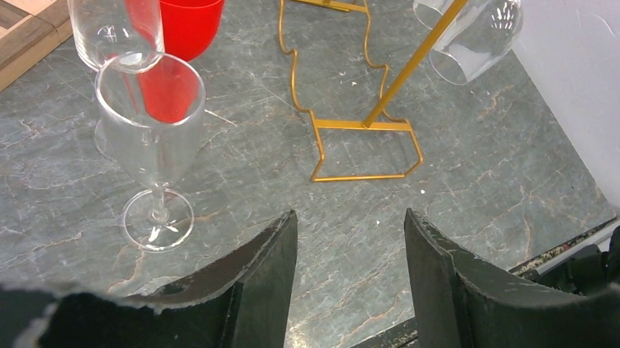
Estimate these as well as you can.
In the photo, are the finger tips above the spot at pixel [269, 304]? yes
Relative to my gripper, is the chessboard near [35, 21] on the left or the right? left
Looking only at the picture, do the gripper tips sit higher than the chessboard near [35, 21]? no
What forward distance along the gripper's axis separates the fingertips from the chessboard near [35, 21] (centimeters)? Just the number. 28.2
